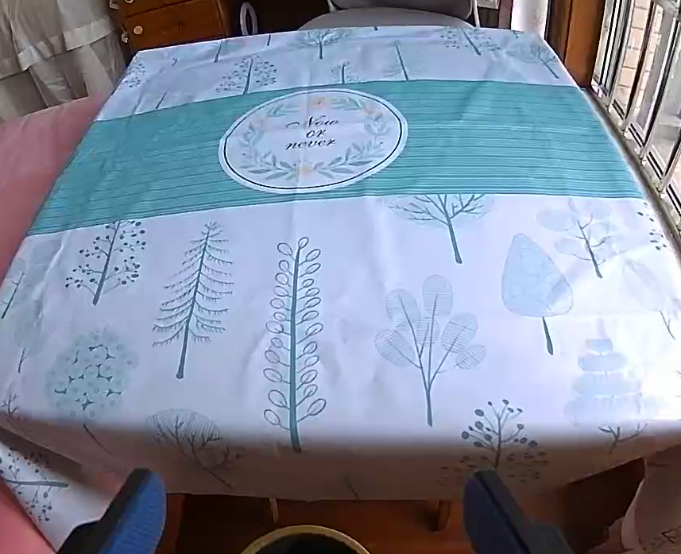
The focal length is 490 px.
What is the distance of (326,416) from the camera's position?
0.301m

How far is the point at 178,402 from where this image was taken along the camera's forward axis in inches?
12.49

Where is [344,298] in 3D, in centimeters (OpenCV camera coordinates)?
(0.3, 1.6, 36.0)

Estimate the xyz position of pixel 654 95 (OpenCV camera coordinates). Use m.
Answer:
(0.672, -0.414, 0.837)

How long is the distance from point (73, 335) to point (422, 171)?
0.346 metres

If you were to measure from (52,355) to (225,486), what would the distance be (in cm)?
18.9

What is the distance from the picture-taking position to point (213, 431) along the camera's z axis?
30.5 centimetres

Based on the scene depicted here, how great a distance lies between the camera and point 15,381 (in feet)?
1.119

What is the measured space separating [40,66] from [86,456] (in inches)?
61.05

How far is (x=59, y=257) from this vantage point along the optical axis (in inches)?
16.98

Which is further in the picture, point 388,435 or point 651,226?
point 651,226

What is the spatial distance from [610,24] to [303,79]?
0.931 m

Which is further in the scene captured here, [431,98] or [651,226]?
[431,98]

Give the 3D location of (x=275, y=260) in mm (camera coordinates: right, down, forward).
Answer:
(-53, -14, 393)

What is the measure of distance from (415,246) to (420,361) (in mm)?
106

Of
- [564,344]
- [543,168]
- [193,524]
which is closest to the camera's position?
[564,344]

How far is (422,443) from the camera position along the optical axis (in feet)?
0.951

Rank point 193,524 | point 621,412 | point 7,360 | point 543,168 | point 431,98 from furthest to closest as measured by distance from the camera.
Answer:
point 193,524
point 431,98
point 543,168
point 7,360
point 621,412

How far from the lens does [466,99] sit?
21.01 inches

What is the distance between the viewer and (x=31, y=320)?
38.3cm

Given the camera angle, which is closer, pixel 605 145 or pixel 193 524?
pixel 605 145

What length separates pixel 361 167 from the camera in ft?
1.513

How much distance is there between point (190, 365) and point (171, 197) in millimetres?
203
